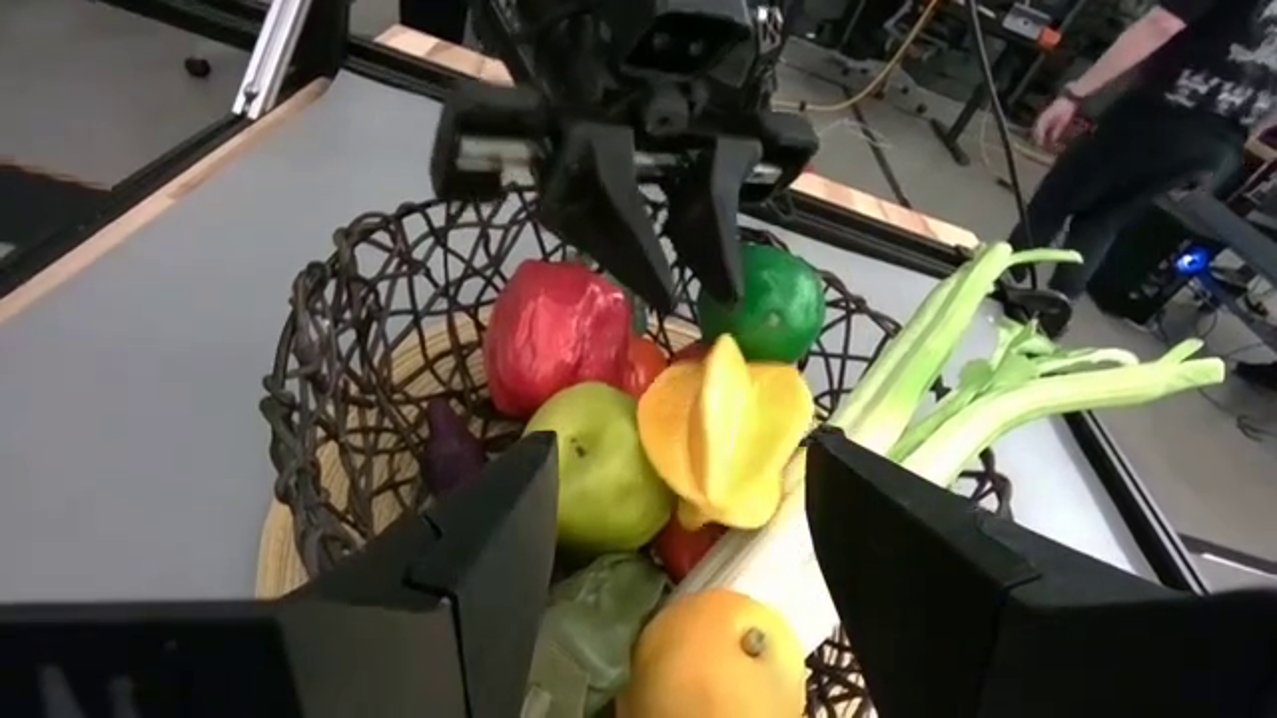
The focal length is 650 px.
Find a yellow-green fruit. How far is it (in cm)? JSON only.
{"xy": [595, 469], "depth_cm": 26.2}
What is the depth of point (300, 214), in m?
0.436
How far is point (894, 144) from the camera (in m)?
3.784
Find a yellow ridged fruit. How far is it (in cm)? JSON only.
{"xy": [729, 423], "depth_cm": 25.1}
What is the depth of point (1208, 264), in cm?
289.4
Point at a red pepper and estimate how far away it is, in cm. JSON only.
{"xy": [555, 328], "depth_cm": 31.3}
